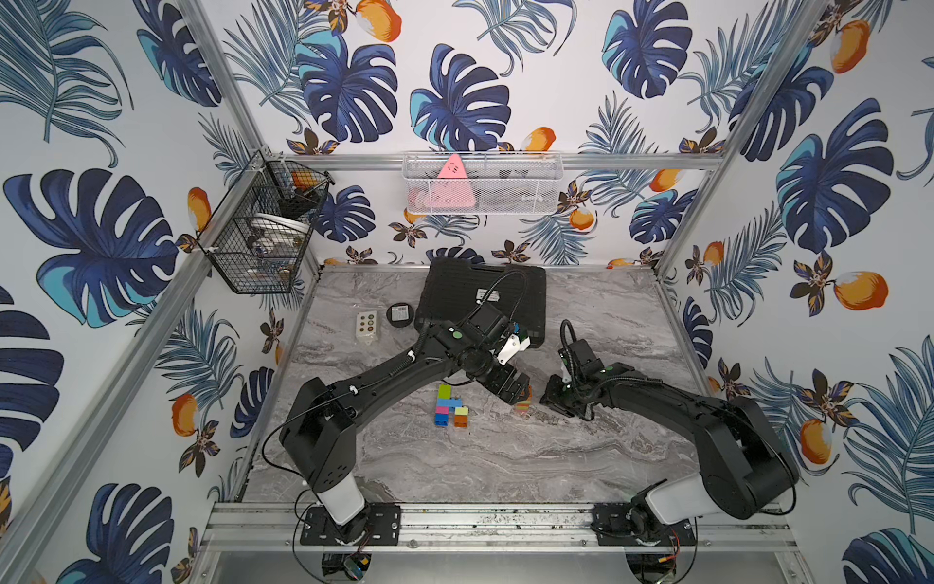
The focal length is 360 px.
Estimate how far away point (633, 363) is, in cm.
101.5
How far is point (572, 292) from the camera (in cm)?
118.8
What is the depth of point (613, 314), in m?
1.13
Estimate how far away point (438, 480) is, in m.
0.82
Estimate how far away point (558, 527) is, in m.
0.77
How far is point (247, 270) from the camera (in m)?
0.75
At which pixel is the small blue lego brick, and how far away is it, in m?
(441, 420), 0.893 m
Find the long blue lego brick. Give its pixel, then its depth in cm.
(448, 401), 91.9 cm
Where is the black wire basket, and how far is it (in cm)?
(256, 242), 85.2 cm
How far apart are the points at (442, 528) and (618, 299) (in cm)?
83.0
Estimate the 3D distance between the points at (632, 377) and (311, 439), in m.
0.52
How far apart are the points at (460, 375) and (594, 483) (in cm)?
41.0
